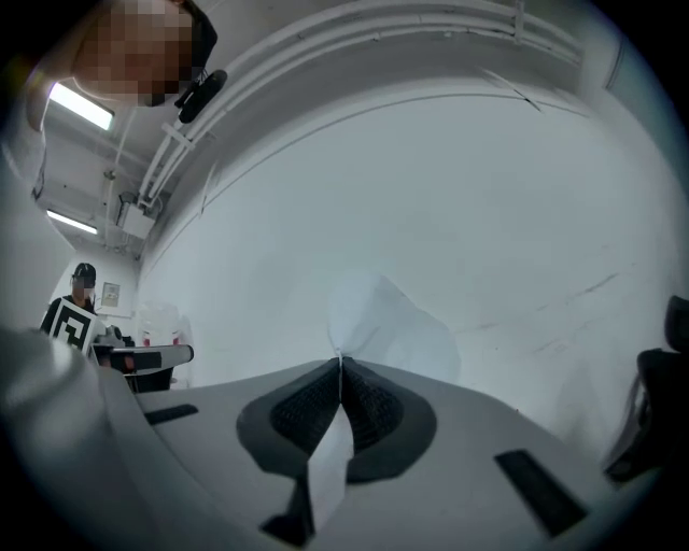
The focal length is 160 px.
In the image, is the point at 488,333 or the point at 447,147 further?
the point at 447,147

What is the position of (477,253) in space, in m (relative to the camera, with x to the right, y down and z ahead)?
(0.359, -0.063, 0.362)

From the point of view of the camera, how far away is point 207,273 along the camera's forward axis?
77.2cm

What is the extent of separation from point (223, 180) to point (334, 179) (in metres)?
1.156

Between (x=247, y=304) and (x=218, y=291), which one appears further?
(x=218, y=291)

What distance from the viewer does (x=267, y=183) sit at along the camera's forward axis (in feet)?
2.437

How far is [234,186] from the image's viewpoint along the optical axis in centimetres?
88.6

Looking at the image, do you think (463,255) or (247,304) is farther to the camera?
(247,304)

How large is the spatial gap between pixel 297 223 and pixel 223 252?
1.625 ft

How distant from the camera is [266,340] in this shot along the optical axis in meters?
0.534

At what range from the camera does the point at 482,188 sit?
1.251ft

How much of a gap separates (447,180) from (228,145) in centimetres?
206.2

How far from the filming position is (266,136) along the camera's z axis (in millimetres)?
986

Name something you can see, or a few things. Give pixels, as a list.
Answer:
- paper [387, 323]

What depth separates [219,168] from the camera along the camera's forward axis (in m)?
1.166

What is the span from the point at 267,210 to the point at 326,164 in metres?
0.340

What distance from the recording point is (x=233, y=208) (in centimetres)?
81.5

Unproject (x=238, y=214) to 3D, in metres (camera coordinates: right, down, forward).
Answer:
(-0.581, -0.343, 0.774)
